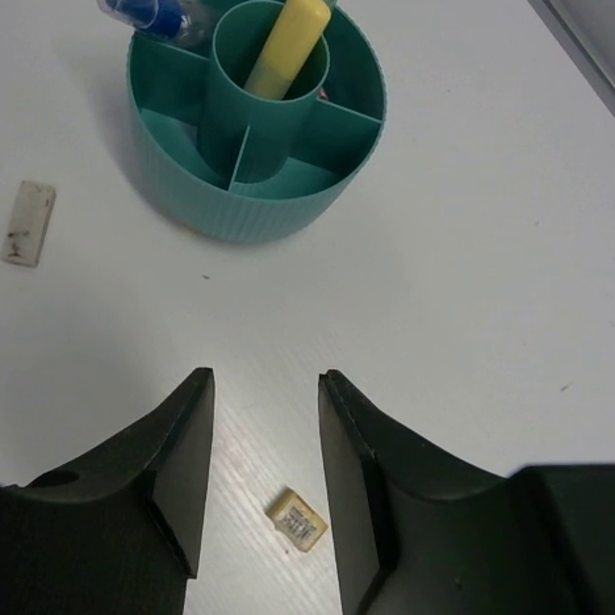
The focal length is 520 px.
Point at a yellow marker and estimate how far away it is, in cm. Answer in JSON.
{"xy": [305, 16], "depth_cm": 24.4}
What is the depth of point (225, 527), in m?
0.321
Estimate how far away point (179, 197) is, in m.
0.302
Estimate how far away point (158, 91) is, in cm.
31.9
